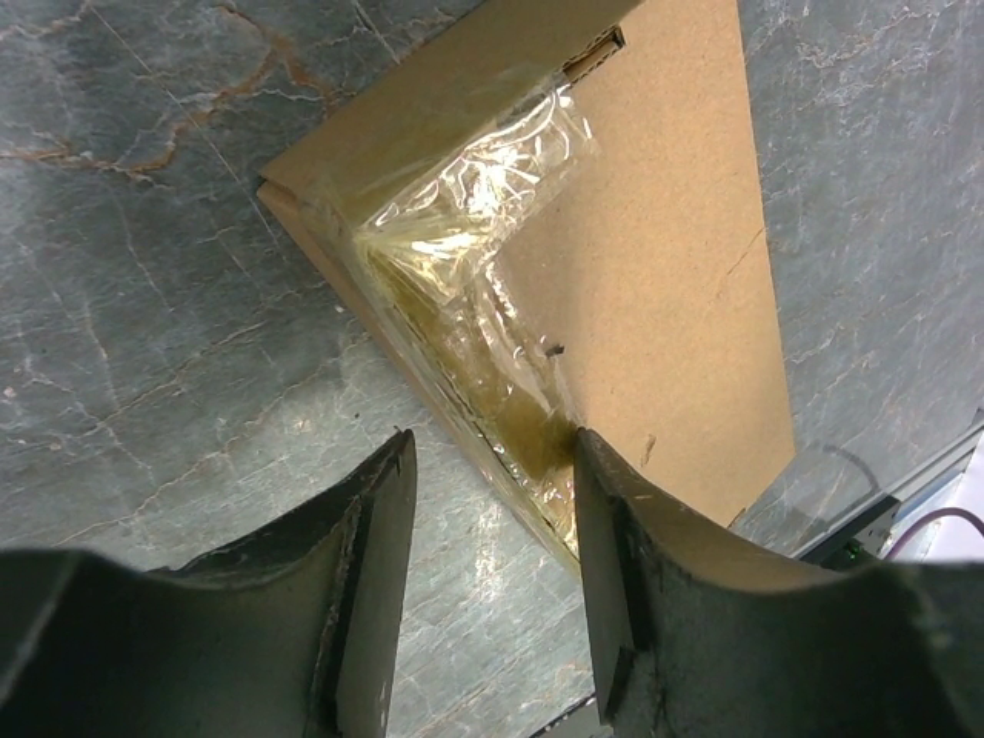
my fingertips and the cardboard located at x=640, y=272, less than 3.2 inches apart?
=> Yes.
